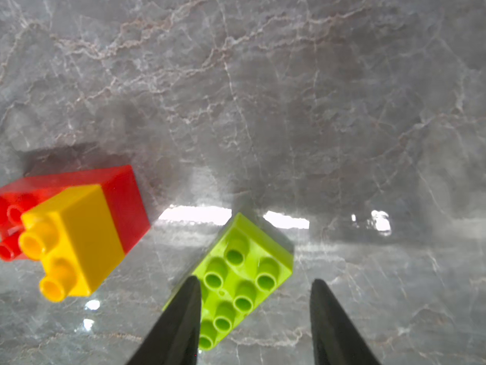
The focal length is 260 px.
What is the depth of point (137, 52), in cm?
10.3
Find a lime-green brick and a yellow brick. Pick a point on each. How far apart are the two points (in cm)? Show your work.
Lime-green brick: pixel (244, 267), depth ≈ 11.0 cm
Yellow brick: pixel (69, 238), depth ≈ 8.7 cm
Difference across the image ≈ 6.1 cm
Depth difference = 11.0 - 8.7 = 2.3 cm
Straight-line distance = √(difference across the image² + depth difference²) = √(6.1² + 2.3²) = 6.5 cm
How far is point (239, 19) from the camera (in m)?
0.09
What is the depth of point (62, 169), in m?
0.13
